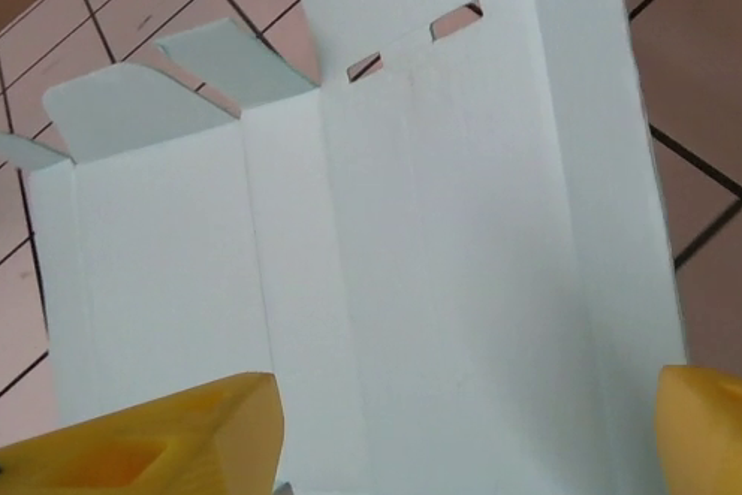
The gap between the jaw tips and the paper box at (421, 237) is about 91 mm.
